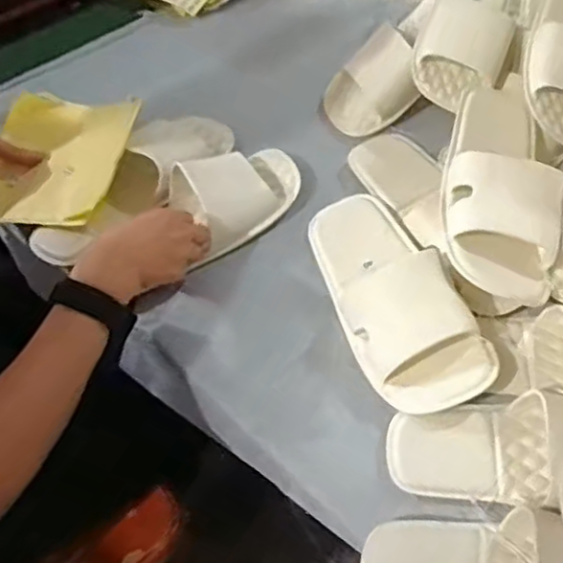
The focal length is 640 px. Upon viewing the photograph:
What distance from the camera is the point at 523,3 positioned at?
74.6cm

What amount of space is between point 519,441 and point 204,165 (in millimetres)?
442

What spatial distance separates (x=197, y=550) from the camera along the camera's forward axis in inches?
47.20

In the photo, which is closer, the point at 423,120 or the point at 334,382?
the point at 334,382

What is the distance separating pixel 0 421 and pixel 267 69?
658 millimetres

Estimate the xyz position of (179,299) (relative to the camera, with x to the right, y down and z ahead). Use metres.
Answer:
(-0.100, 0.019, 0.687)

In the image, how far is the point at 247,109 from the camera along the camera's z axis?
101.2 centimetres

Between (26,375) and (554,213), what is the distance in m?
0.482

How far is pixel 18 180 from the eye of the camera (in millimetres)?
821

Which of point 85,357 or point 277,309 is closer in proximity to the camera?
point 85,357

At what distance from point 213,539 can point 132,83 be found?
793 mm

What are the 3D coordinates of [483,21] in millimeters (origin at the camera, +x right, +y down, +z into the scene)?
(245, -316, 759)

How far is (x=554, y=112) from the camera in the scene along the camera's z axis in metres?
0.644

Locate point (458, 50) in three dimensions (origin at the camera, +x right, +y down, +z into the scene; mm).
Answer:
(215, -281, 762)

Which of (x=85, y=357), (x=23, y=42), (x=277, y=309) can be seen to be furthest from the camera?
(x=23, y=42)

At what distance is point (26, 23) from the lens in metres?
0.995

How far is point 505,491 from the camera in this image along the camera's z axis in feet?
1.638

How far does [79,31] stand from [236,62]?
0.222m

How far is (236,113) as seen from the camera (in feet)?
3.307

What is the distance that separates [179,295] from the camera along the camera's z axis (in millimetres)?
689

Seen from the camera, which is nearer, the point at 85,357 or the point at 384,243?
the point at 85,357

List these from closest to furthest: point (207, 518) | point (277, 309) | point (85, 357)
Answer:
point (85, 357) → point (277, 309) → point (207, 518)

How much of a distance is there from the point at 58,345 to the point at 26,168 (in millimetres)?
327
